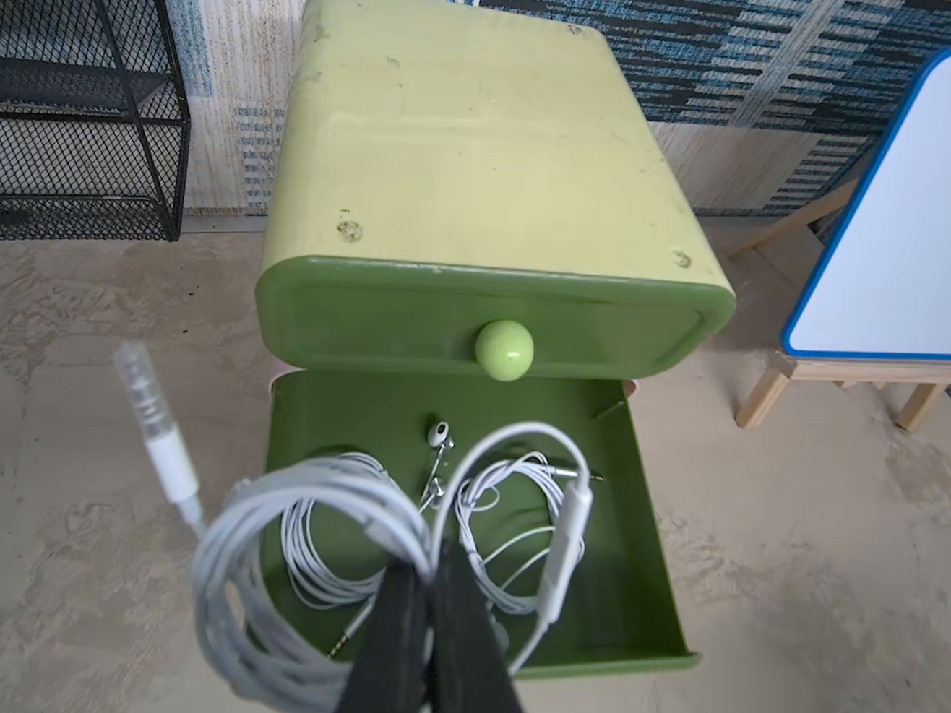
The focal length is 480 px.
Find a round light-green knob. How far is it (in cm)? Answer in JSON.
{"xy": [506, 339], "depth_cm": 18.9}
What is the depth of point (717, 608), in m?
0.34
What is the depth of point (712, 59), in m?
0.46
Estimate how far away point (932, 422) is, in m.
0.48
